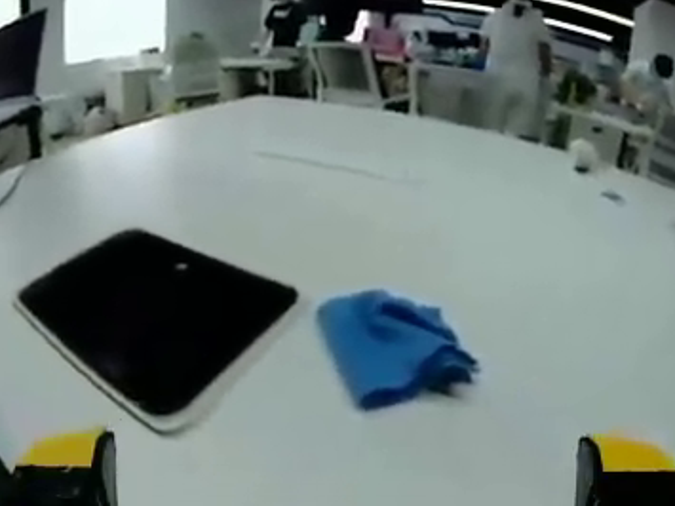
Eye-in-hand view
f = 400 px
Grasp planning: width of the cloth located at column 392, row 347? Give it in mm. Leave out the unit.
85
